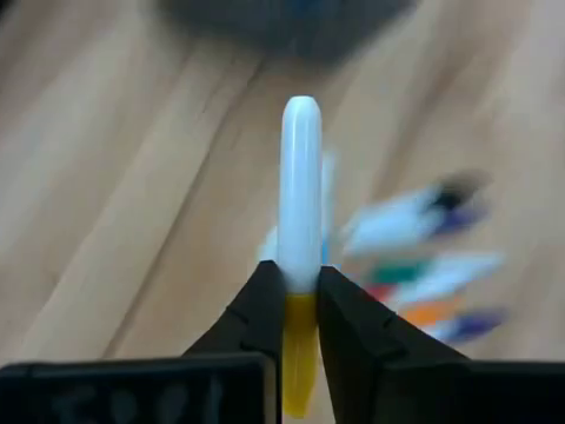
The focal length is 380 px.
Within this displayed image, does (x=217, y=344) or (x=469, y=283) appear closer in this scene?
(x=217, y=344)

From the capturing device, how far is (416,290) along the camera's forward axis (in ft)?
0.758

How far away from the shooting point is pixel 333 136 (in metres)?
0.229

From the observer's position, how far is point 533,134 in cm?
25.8

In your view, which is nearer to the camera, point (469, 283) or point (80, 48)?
point (80, 48)

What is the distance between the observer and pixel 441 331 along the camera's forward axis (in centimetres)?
23.3

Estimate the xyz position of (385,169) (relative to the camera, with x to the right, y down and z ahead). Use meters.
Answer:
(0.062, -0.026, 0.234)

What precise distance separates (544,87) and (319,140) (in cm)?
24.3

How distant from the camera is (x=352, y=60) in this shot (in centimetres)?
23.5

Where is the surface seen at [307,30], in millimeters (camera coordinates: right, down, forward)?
(15, -109, 229)

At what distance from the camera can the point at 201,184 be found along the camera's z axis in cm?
21.0

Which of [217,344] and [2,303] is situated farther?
[2,303]

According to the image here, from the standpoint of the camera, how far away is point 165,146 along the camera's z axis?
0.208 m

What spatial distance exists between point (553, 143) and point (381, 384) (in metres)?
0.273

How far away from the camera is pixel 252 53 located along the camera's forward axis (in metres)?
0.222

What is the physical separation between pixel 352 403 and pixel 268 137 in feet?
0.559

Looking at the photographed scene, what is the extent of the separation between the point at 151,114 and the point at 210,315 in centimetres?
11.4

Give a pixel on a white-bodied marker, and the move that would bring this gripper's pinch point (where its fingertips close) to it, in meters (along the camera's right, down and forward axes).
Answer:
(300, 187), offset (-0.002, -0.026, -0.012)
